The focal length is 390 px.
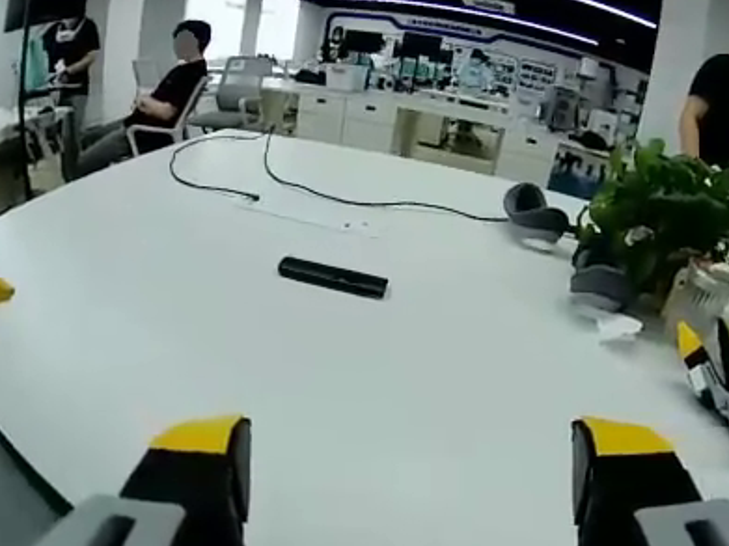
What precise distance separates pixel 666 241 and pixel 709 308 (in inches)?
4.87

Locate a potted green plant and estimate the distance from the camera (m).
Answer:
(668,222), 0.444 m

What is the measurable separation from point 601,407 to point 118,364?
1.689ft

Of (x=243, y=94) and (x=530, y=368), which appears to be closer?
(x=530, y=368)

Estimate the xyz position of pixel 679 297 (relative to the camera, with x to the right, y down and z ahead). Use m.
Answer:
(0.461, 0.045, 0.445)

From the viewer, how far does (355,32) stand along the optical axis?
4.52 metres

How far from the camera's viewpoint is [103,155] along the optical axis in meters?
1.86

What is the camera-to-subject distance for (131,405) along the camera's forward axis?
0.31m

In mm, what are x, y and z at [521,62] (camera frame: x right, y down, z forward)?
(2002, -2778, 4341)

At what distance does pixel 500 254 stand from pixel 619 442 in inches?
23.78

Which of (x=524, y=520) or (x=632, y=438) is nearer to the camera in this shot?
(x=632, y=438)

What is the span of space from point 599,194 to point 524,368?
367 mm

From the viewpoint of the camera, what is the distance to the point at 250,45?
4.64 m

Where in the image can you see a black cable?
[284,189]

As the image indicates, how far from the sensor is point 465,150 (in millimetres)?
3531

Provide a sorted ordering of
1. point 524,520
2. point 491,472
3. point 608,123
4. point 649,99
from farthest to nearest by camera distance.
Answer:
1. point 608,123
2. point 649,99
3. point 491,472
4. point 524,520

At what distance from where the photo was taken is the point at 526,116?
2.65 m

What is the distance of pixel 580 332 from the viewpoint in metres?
0.47

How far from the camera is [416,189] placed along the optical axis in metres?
0.92
